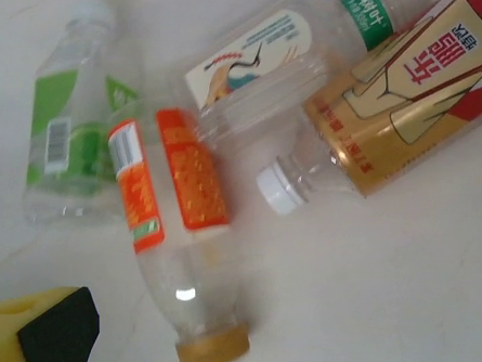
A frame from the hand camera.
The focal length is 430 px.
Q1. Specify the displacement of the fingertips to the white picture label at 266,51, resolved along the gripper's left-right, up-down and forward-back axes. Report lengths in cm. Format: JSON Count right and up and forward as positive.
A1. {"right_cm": -2.0, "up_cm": 1.8, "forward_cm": 17.4}

